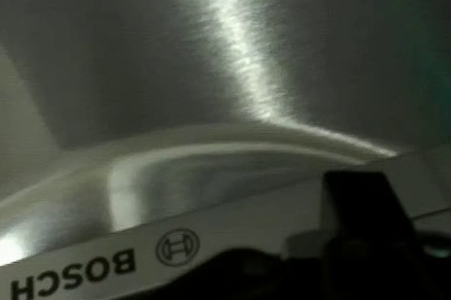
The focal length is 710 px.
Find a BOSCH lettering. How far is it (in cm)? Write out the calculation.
Pixel: (38, 285)
Opposite edges: (10, 293), (134, 259)
Size in the image = sqrt((134 - 10)^2 + (293 - 259)^2) = 129 px
Actual size: about 3.4 cm
Distance from the camera = focal length * actual size / size in the image = 710 * 3.4 / 129 = 18.7 cm
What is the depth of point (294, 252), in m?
0.177
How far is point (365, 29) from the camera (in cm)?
25.3
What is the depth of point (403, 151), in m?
0.211
